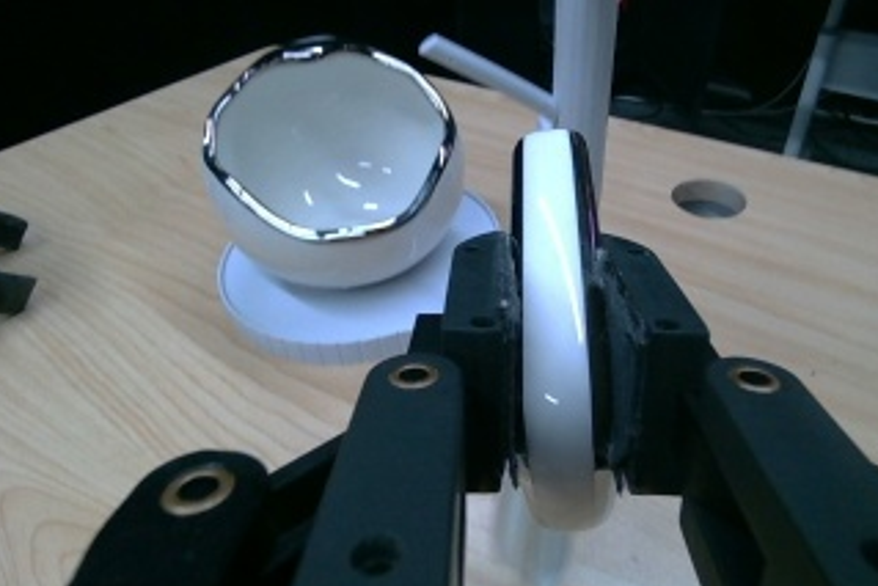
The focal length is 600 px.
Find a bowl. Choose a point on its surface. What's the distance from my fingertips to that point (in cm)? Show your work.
Where the fingertips would meet: at (547, 298), depth ≈ 11.2 cm
Bowl: at (331, 158), depth ≈ 36.0 cm
Forward = object depth − fingertip depth = 36.0 − 11.2 = 24.8 cm
Right of the fingertips ≈ -11.0 cm
Down from the fingertips ≈ -7.0 cm
Total distance = √(forward² + right² + down²) = √(24.8² + (-11.0)² + (-7.0)²) = 28.0 cm
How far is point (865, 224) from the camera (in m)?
0.381
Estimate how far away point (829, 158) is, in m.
1.742
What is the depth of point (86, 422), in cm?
28.5
